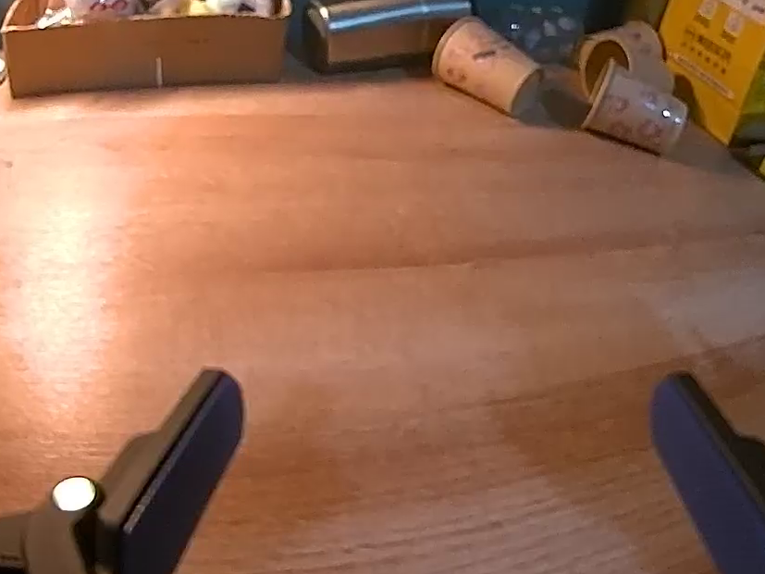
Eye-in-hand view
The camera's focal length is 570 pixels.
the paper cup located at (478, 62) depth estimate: 0.479 m
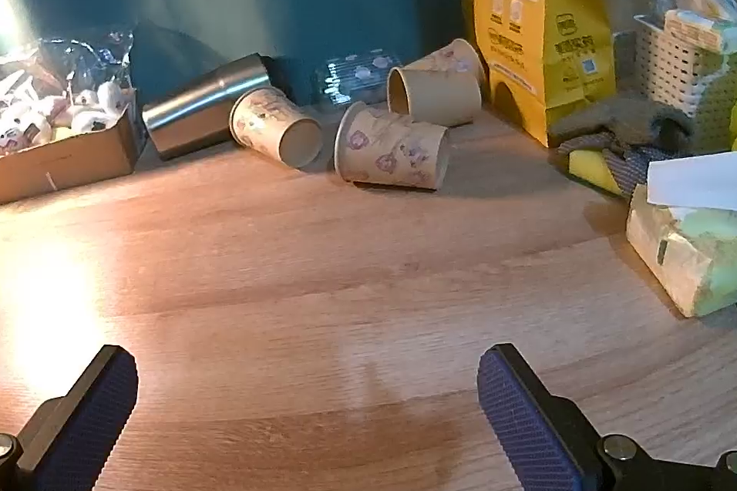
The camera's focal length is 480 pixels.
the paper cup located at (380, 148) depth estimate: 0.378 m
